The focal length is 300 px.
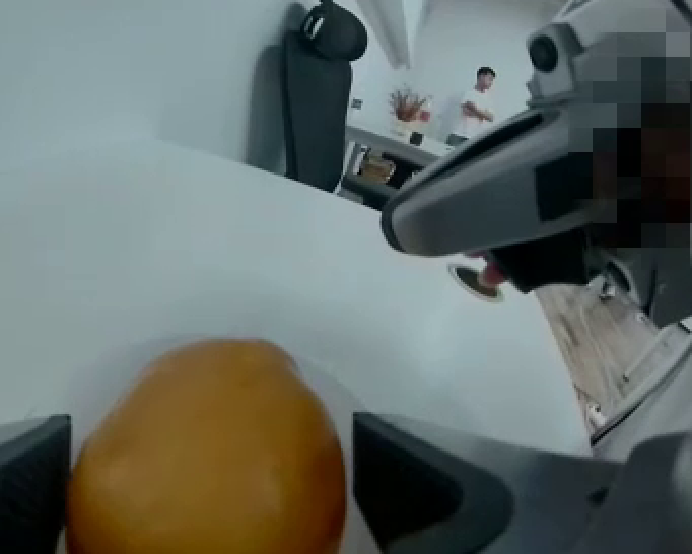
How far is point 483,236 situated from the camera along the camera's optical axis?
0.120 meters

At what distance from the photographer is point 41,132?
0.217m

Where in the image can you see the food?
(210, 504)

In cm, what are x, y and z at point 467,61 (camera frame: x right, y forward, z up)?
(161.0, 334.8, 245.6)

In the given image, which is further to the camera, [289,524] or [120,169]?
[120,169]

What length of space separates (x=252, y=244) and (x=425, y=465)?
0.214m

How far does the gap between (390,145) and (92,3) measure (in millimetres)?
1301

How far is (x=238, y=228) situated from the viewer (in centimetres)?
26.5

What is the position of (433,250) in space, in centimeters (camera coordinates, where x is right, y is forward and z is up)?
(3.6, 13.2, 1.1)

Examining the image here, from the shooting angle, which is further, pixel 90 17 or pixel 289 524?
pixel 90 17

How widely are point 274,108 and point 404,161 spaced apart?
0.735 meters

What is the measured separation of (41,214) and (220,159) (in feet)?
0.918

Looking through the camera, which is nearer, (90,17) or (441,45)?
(90,17)

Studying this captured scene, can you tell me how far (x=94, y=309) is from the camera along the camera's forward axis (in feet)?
0.441

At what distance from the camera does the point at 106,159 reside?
0.289m

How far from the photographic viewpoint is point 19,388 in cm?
8.2

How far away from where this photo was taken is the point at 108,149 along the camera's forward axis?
0.315 m

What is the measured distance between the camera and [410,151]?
4.467 feet
